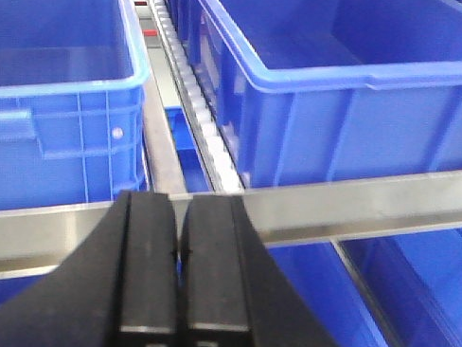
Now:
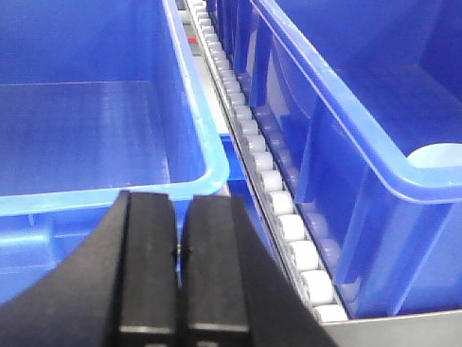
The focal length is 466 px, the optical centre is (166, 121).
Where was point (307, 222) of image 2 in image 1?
[225, 139]
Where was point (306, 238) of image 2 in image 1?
[224, 150]
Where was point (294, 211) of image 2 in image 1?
[217, 134]
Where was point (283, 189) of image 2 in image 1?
[211, 120]
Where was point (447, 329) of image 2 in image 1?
[315, 199]
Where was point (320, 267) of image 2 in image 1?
[231, 167]
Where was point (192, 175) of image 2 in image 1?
[130, 90]
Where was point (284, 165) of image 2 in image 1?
[212, 104]
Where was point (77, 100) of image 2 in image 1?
[48, 61]
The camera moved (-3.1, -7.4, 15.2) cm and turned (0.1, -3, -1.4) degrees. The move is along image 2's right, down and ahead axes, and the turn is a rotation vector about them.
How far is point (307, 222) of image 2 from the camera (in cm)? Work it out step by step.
Same point in image 1: (225, 139)
Lens distortion: small
Without the rotation = (225, 139) rotated by (-0.1, 3, 1.4) degrees = (250, 142)
Disparity in y = 142 - 222 = -80 px
Pixels from centre = 142 - 121 = 21 px
Depth = (focal length × move down - pixels from centre × move ahead) / disparity = (466 × (-7.4) - 21 × 15.2) / (-80) = (-3448.4 - 319.2) / (-80) = -3767.6 / (-80) = 47.1 cm
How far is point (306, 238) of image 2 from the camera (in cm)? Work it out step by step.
Same point in image 1: (224, 150)
Lens distortion: small
Without the rotation = (224, 150) rotated by (-0.1, 3, 1.4) degrees = (248, 153)
Disparity in y = 153 - 238 = -85 px
Pixels from centre = 153 - 121 = 32 px
Depth = (focal length × move down - pixels from centre × move ahead) / disparity = (466 × (-7.4) - 32 × 15.2) / (-85) = (-3448.4 - 486.4) / (-85) = -3934.8 / (-85) = 46.3 cm
